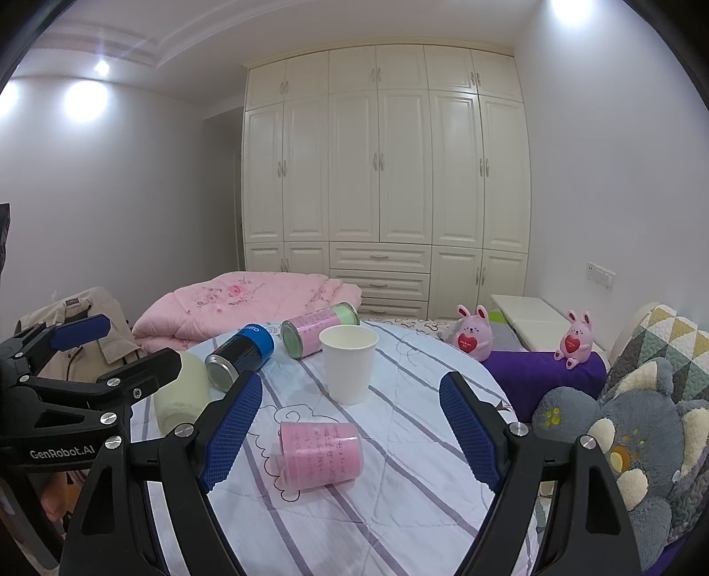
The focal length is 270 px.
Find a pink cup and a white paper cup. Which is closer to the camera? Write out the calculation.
Pink cup: pixel (321, 453), depth ≈ 20.1 cm
White paper cup: pixel (340, 355), depth ≈ 30.8 cm
Depths: 20.1 < 30.8
Answer: pink cup
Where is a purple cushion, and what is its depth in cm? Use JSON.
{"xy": [525, 376], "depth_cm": 61.0}
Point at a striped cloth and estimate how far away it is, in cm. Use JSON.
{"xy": [414, 511], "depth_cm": 18.0}
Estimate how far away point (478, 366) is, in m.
0.409
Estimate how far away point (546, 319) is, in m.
1.194
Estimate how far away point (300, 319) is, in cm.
44.6
